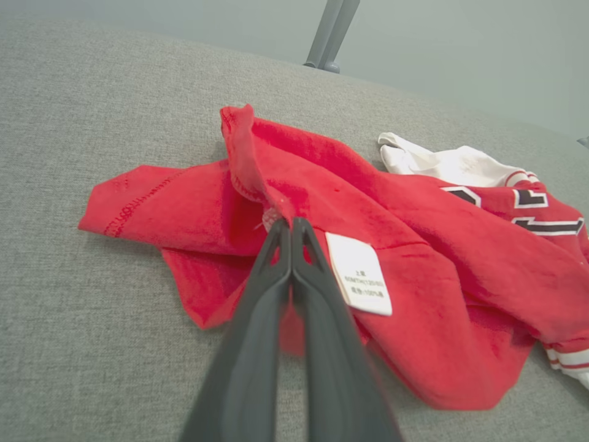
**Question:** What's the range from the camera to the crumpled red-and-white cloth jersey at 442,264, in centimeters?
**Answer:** 14.6 cm

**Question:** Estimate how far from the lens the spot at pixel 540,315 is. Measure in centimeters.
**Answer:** 17.0 cm

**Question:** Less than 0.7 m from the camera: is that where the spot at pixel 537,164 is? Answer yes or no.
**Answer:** yes

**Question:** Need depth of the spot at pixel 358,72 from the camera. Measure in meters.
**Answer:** 0.694 m

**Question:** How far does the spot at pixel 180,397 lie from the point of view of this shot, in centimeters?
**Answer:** 13.1 cm

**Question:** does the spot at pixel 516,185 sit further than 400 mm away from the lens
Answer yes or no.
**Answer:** no

